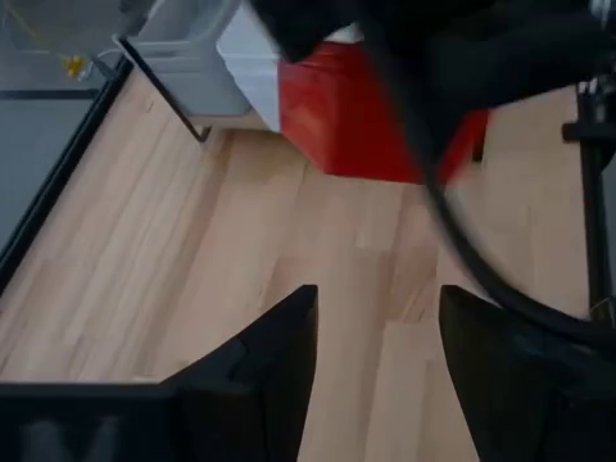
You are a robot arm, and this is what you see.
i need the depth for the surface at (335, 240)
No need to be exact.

49 cm

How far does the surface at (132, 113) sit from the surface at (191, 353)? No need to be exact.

44 cm

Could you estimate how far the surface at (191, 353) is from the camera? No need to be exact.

48 cm

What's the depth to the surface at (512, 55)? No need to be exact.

12 cm

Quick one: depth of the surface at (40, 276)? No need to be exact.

60 cm

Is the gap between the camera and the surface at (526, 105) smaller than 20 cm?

no

